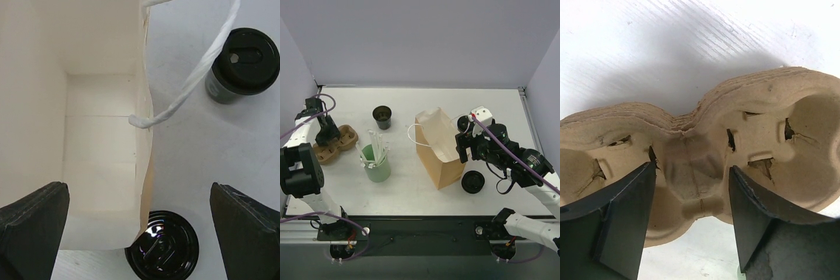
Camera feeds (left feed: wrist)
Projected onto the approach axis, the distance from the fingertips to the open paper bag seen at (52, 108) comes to 18.4 centimetres.
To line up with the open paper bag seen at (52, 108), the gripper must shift left.
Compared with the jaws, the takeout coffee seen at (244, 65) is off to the right.
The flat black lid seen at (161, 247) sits 25.1 centimetres from the gripper's fingertips.
